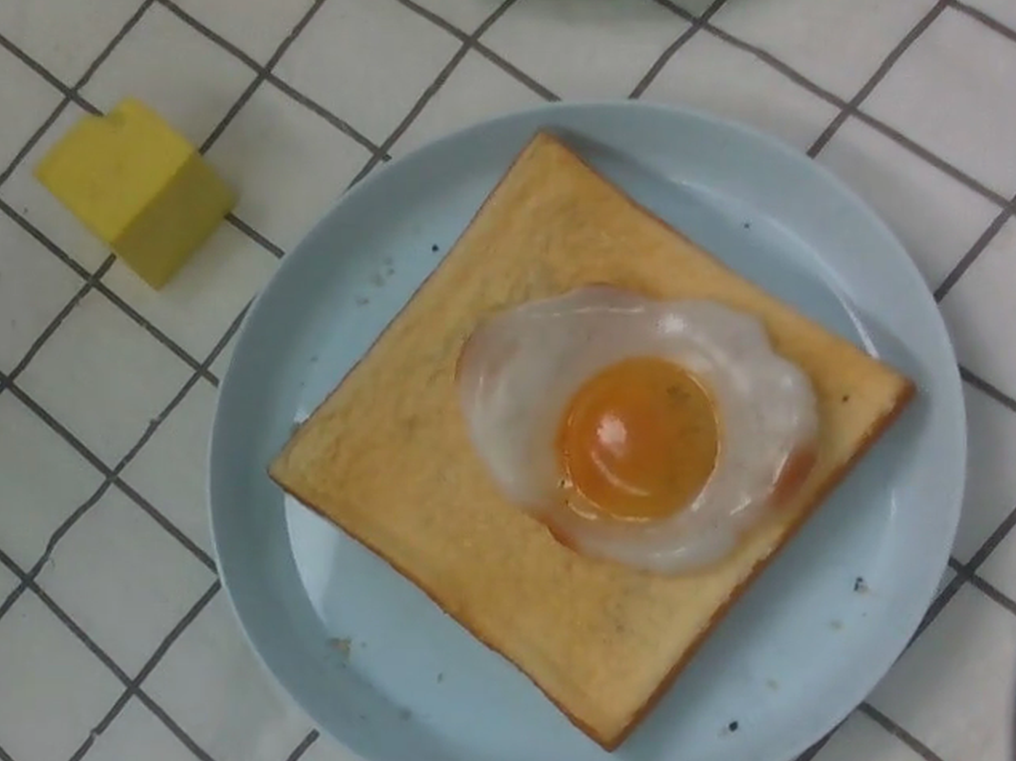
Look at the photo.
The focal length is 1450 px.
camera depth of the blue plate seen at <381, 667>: 38.1 cm.
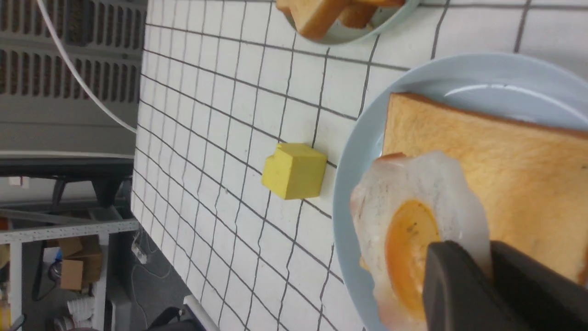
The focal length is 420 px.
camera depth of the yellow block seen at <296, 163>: 31.0 cm.
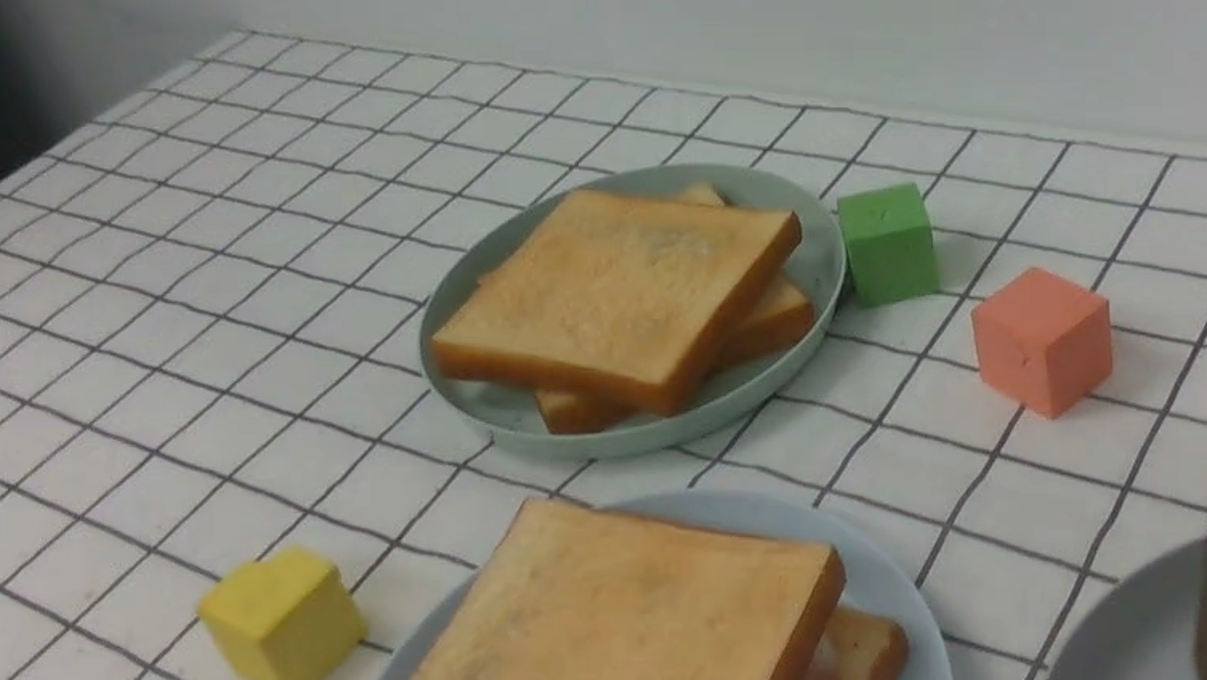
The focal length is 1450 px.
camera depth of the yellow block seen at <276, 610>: 48.4 cm.
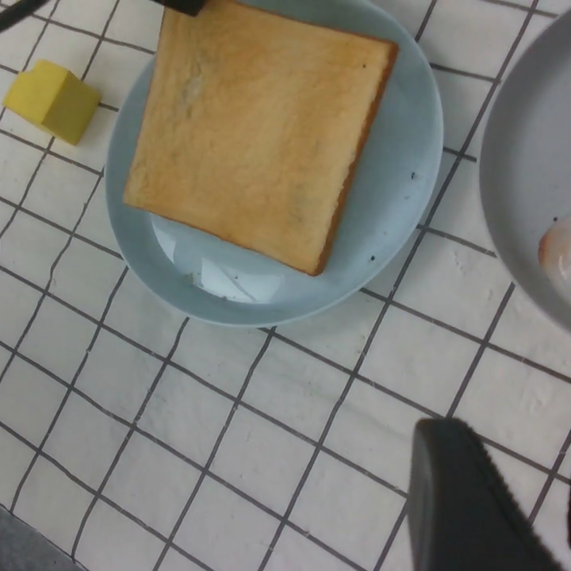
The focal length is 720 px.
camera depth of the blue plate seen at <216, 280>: 39.0 cm.
